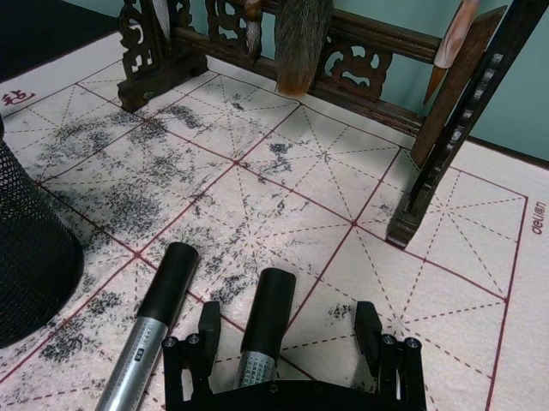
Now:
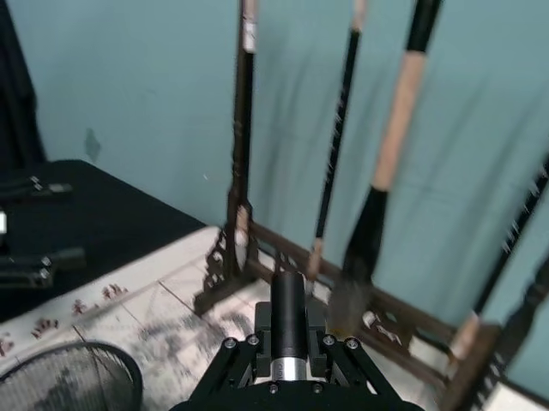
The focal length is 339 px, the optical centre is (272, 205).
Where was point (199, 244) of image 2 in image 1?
hidden
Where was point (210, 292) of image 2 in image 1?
[136, 80]
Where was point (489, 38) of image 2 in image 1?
out of view
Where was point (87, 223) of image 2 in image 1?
out of view
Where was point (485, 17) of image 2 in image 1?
out of view
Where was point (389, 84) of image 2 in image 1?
out of view
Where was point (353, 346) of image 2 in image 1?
on the gripper
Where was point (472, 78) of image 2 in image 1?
out of view
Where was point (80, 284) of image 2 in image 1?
out of view
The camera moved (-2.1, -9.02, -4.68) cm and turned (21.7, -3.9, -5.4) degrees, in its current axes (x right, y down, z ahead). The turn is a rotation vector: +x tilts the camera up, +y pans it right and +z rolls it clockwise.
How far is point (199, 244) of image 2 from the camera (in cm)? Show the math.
In image 1: hidden, so can't triangulate
Estimated depth ≈ 44.7 cm
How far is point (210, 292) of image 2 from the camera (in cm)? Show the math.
In image 1: (136, 80)
Lens distortion: small
With the camera's turn undone = (136, 80) rotated by (-21.7, 3.9, 5.4) degrees = (176, 205)
Shift in y = 205 - 292 = -87 px
Pixels from centre = 205 - 205 = 0 px
Depth = (focal length · move down - pixels from centre · move ahead) / shift = (339 · (-9.02) - 0 · (-4.68)) / (-87) = (-3057.78 - 0) / (-87) = -3057.78 / (-87) = 35.1 cm
